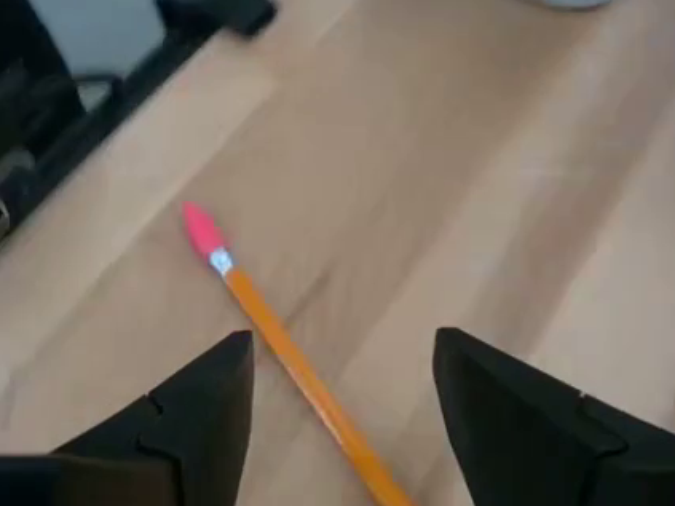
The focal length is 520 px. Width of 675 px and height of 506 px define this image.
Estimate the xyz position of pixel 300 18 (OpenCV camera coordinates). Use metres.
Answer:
(-0.018, -0.110, 0.242)

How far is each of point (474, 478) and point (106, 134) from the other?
0.198m

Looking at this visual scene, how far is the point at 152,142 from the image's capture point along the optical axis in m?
0.213

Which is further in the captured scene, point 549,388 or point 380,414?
point 380,414

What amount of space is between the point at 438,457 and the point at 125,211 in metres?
0.145

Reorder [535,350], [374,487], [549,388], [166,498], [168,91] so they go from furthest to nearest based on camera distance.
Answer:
1. [168,91]
2. [535,350]
3. [374,487]
4. [549,388]
5. [166,498]

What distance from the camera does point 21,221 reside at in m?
0.196

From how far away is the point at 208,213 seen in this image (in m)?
0.197

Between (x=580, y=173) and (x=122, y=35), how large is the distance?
21.4 cm

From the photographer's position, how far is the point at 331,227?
0.636ft

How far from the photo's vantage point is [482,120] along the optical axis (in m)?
0.214

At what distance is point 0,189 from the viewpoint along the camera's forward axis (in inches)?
7.33

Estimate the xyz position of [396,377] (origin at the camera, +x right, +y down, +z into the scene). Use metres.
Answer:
(0.019, 0.040, 0.169)

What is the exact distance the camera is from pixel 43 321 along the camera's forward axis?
0.179m

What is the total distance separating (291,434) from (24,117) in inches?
6.07

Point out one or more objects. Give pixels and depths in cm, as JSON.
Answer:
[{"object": "pencil", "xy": [299, 363], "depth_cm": 16.5}]

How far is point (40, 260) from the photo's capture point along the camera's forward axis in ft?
0.622

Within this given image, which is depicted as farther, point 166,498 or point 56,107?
point 56,107
